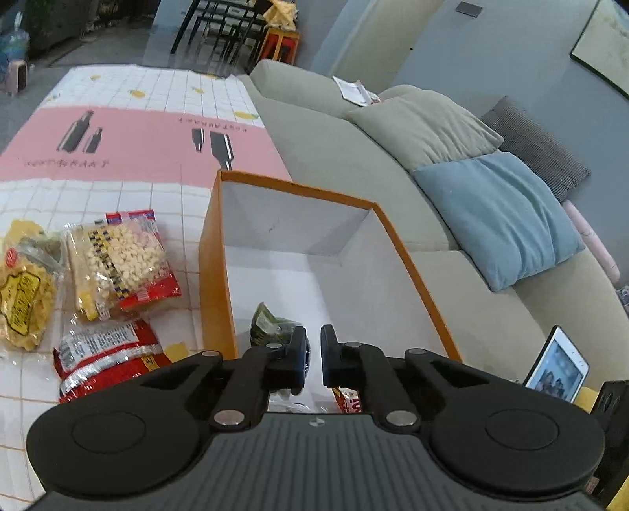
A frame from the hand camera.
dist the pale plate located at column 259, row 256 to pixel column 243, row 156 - not visible
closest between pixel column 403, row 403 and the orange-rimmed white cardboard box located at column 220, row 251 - pixel column 403, row 403
